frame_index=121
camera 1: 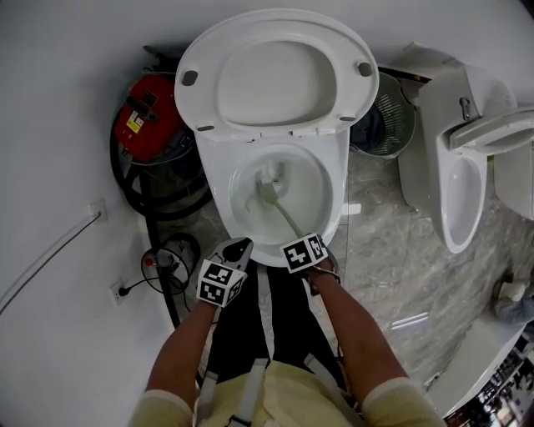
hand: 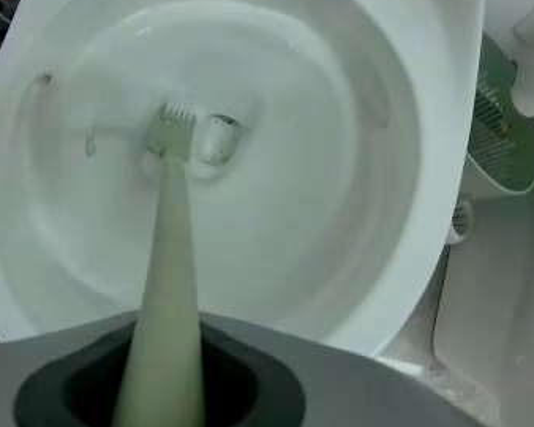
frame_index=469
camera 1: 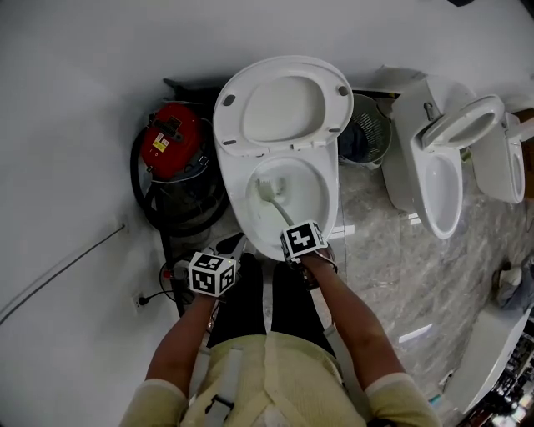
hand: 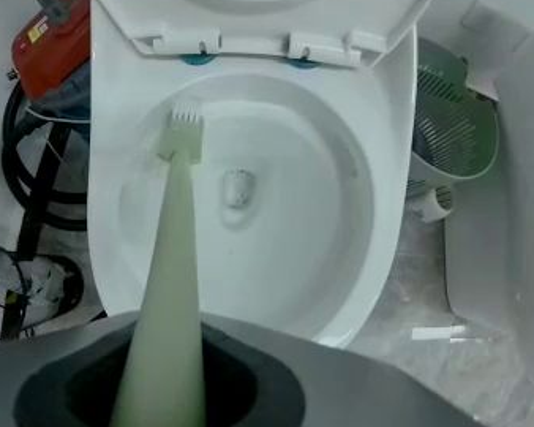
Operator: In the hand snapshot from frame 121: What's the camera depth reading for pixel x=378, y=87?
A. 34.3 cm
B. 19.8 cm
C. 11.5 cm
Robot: B
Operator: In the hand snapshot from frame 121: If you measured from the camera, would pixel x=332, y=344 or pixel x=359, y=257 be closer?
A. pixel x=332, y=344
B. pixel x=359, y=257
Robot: A
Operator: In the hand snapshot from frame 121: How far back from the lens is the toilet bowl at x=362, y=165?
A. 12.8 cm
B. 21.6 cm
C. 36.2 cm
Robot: B
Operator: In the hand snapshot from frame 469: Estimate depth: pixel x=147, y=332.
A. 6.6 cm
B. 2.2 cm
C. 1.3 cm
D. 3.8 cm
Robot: A
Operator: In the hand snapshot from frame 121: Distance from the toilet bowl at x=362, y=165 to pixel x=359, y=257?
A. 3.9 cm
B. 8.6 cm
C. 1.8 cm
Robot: B
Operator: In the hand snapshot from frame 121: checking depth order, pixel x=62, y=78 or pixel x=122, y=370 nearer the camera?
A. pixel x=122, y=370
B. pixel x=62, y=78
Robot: A
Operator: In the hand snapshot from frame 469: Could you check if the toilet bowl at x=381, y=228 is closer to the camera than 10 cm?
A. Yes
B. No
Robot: B
